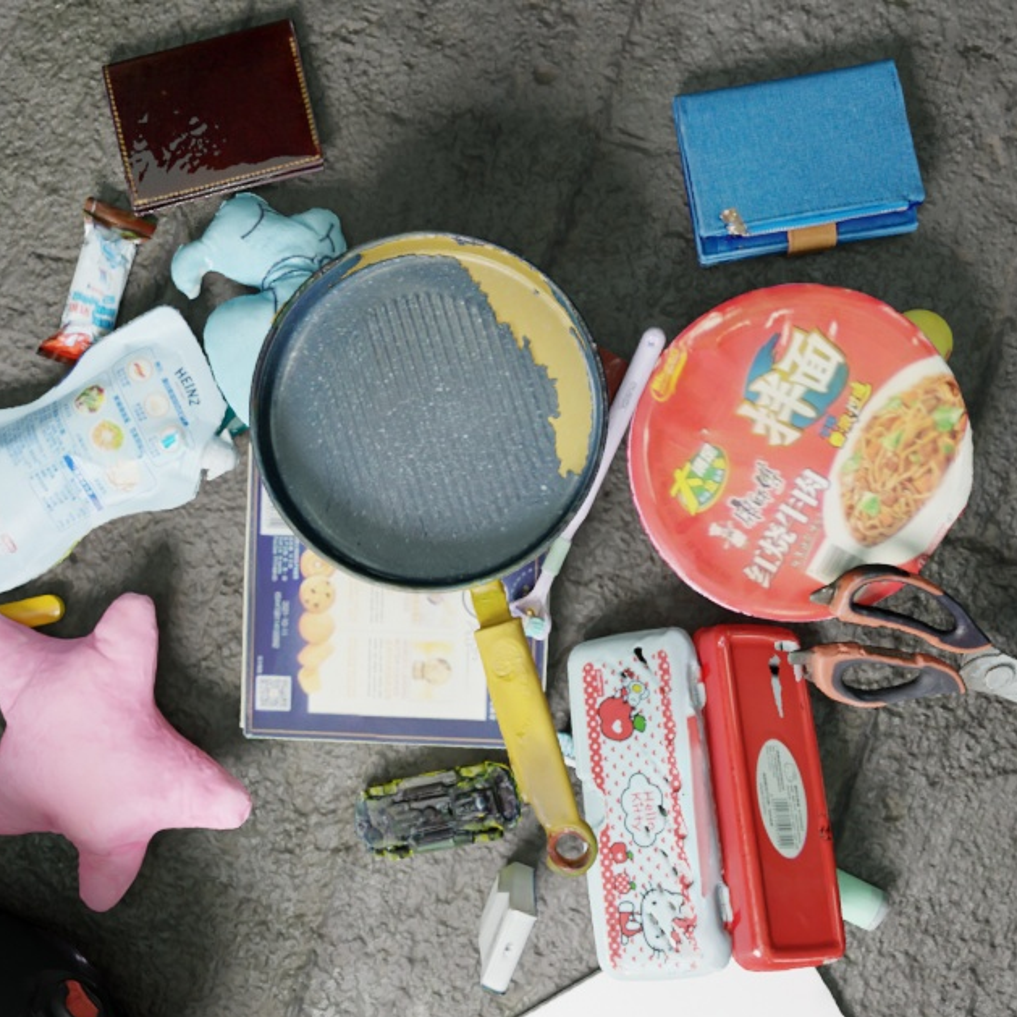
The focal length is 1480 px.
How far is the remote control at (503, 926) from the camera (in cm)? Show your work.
Edge pixels: (530, 865), (482, 985)
True span parallel to the image plane ≈ 7.5 cm
Span in pixels = √((530 − 482)² + (985 − 865)²) = 129 px
Distance = focal length × true span ÷ span in pixels = 1480 × 7.5 ÷ 129 = 86.0 cm
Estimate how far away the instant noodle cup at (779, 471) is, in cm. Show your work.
Edge pixels: (627, 452), (973, 452)
True span parallel to the image plane ≈ 20.3 cm
Span in pixels = 973 − 627 = 346 px
Distance = focal length × true span ÷ span in pixels = 1480 × 20.3 ÷ 346 = 86.8 cm
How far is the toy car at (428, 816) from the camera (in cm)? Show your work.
Edge pixels: (356, 827), (518, 794)
True span parallel to the image plane ≈ 10.1 cm
Span in pixels = √((518 − 356)² + (827 − 794)²) = 165 px
Distance = focal length × true span ÷ span in pixels = 1480 × 10.1 ÷ 165 = 90.6 cm
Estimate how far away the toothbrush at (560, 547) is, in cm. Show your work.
Edge pixels: (650, 328), (527, 636)
True span parallel to the image plane ≈ 18.9 cm
Span in pixels = √((650 − 527)² + (636 − 328)²) = 332 px
Distance = focal length × true span ÷ span in pixels = 1480 × 18.9 ÷ 332 = 84.3 cm
